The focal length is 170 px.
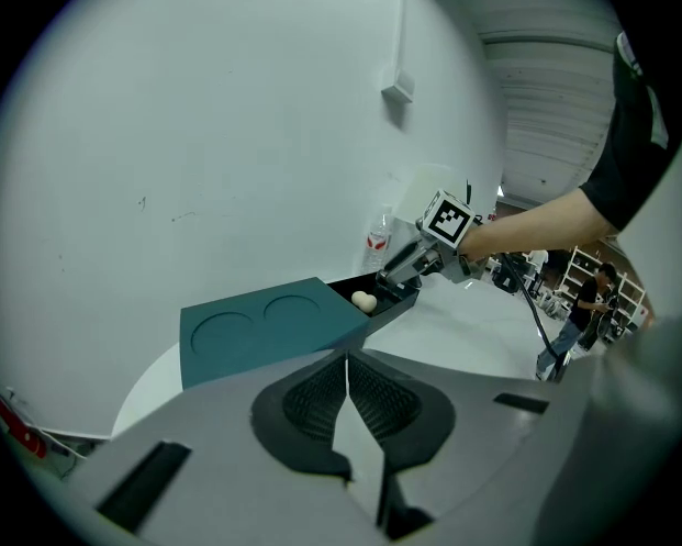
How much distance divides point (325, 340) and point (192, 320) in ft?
0.585

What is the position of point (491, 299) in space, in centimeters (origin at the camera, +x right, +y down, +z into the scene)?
(58.0, 10.3, 50.5)

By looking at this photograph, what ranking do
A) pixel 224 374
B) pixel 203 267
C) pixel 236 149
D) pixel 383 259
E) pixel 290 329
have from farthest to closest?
1. pixel 383 259
2. pixel 203 267
3. pixel 236 149
4. pixel 290 329
5. pixel 224 374

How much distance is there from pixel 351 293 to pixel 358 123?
0.420 metres

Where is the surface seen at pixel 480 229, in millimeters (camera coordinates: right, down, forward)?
(239, -75, 229)

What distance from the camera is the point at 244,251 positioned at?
0.309m

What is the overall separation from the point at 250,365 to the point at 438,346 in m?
0.323

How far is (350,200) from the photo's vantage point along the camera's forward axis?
1.307 ft

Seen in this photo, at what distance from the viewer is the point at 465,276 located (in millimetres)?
268

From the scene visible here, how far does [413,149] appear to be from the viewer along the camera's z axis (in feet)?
1.417

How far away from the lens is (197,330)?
0.163m

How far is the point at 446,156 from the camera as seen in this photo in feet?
1.762

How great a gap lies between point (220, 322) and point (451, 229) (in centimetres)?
35.8

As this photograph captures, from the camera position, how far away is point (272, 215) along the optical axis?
313 millimetres

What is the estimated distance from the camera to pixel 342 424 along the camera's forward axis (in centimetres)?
15.6

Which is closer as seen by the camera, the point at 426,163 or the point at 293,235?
the point at 293,235

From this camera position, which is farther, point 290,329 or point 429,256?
point 429,256

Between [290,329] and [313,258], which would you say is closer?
[290,329]

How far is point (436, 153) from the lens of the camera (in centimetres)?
49.6

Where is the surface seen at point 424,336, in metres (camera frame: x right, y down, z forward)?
(0.172, 0.133, 0.310)

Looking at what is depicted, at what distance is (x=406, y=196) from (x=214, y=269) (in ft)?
1.613

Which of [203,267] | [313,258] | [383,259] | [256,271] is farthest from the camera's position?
[383,259]

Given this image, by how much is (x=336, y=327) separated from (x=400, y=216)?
0.347 m
